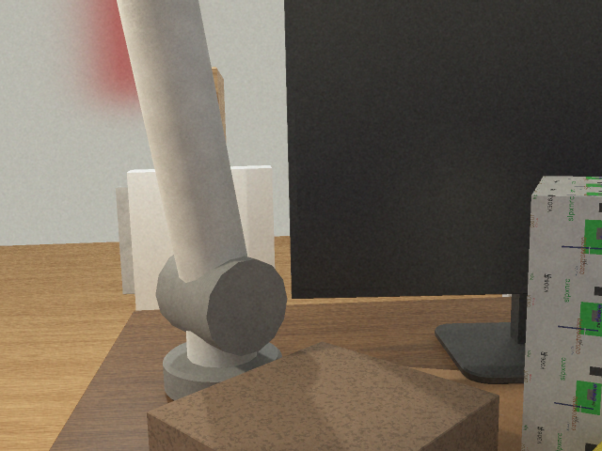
* **the monitor located at (467, 151) to the box located at (571, 312) straight line:** 25.7 cm
* **more remote of the box located at (571, 312) and the monitor located at (467, 151):** the monitor
* **farther item, the spot at (584, 345) vs the spot at (506, 380):** the spot at (506, 380)
* **farther of the spot at (486, 397) and the spot at (255, 170):** the spot at (255, 170)
* **the spot at (597, 397) depth estimate:** 49.0 cm
* **farther from lens, the spot at (470, 245) or the spot at (172, 28):** the spot at (470, 245)
